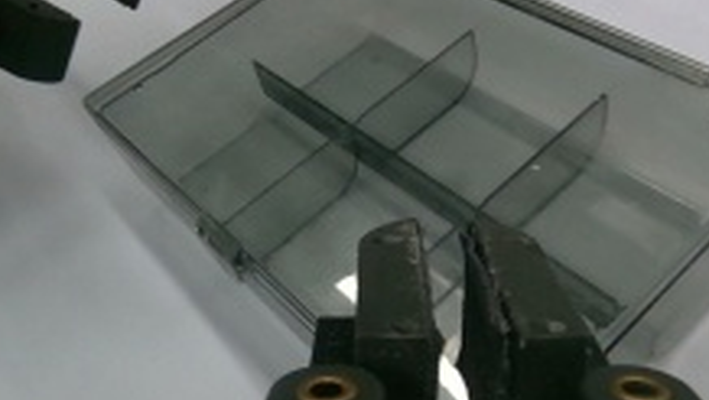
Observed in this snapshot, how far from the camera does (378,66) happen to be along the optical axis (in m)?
0.297

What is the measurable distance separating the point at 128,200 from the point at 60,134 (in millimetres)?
64

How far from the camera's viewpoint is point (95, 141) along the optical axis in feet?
1.034

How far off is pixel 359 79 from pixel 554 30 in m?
0.093

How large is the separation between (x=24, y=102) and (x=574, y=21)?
259mm

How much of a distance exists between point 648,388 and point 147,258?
222mm

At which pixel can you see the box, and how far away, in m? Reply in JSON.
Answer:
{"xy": [447, 115], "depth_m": 0.269}

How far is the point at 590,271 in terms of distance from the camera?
0.686 ft

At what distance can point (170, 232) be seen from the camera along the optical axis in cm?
26.7

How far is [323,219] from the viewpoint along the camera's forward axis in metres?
0.250

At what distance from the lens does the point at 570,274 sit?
210 mm

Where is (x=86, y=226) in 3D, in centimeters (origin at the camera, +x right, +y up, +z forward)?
(-10.4, -1.1, 28.2)

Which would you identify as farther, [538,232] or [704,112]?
[538,232]

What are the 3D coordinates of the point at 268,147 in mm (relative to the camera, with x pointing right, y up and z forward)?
(-33, 20, 280)

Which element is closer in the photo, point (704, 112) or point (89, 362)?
point (704, 112)

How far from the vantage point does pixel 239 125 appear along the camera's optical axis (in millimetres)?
287

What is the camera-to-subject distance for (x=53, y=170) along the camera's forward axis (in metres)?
0.310

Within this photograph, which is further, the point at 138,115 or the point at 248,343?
the point at 138,115
